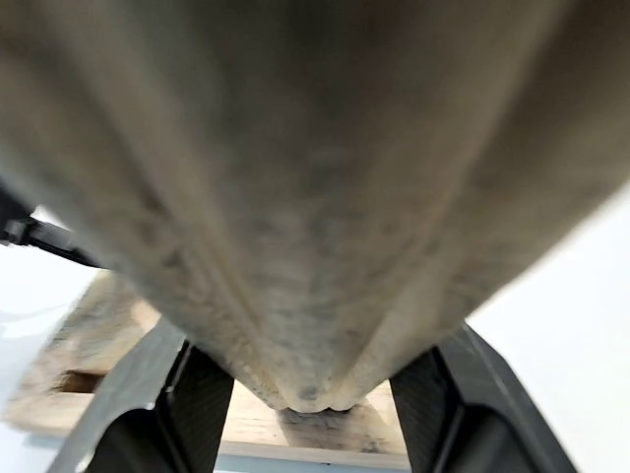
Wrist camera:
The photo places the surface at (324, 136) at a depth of 0.03 m.
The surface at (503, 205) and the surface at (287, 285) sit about 0.03 m from each other.
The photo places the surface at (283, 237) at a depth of 0.04 m.
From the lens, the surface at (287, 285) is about 0.05 m away.
